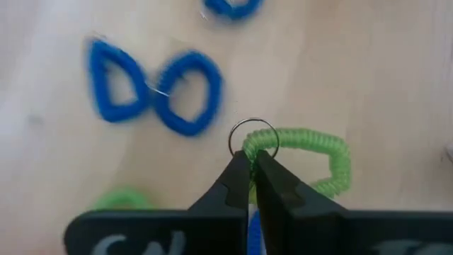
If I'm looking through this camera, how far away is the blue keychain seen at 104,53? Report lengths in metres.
In camera coordinates, the blue keychain seen at 104,53 has a depth of 0.153m.
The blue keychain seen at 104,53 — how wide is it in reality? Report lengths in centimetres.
The span of the blue keychain seen at 104,53 from edge to edge is 3.3cm.
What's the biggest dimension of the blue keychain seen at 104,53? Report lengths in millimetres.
The real-world length of the blue keychain seen at 104,53 comes to approximately 53mm.
